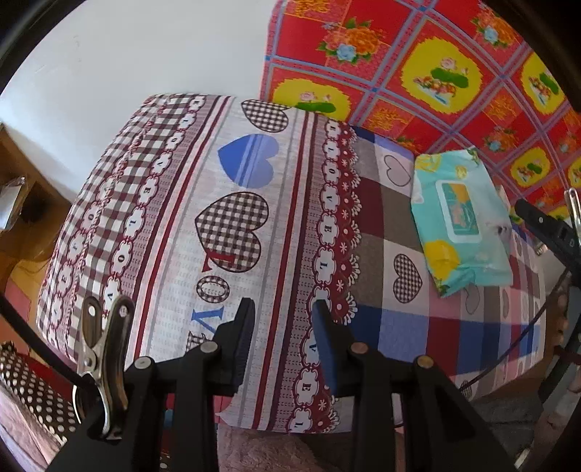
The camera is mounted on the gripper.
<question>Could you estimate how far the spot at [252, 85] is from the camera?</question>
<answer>I'd say 10.1 inches.</answer>
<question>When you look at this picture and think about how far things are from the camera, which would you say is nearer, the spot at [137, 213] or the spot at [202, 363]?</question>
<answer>The closer one is the spot at [202, 363].</answer>
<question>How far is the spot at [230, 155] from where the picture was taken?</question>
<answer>Looks like 9.4 inches.</answer>
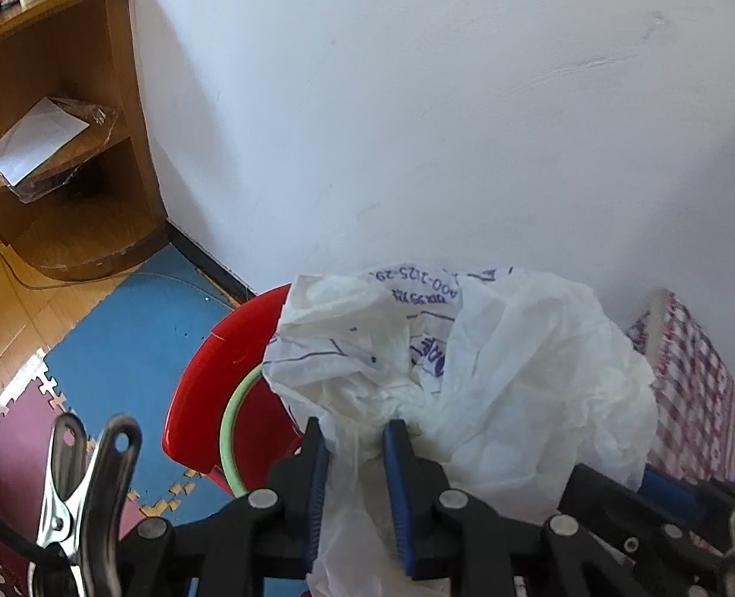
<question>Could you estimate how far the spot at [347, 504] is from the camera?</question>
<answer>I'd say 3.9 inches.</answer>
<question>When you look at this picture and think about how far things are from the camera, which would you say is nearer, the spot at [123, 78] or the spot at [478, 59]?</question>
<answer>The closer one is the spot at [478, 59].</answer>
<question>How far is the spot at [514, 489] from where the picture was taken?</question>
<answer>Looks like 3.7 inches.</answer>
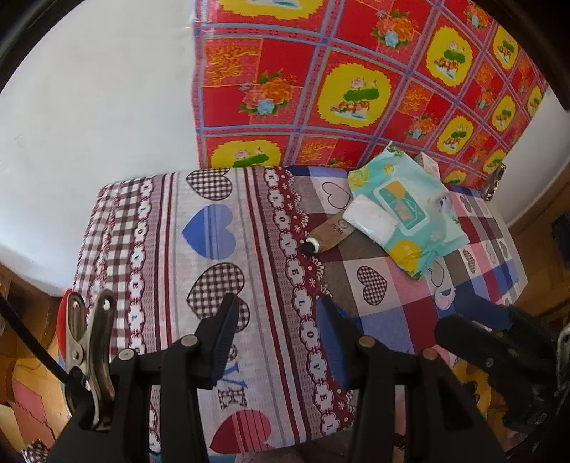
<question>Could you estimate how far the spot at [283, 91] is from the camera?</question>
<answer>I'd say 9.2 inches.</answer>
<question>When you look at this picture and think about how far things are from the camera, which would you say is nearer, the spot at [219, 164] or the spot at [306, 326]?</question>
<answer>The closer one is the spot at [306, 326].</answer>
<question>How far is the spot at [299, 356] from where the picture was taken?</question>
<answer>Looks like 8.6 inches.</answer>
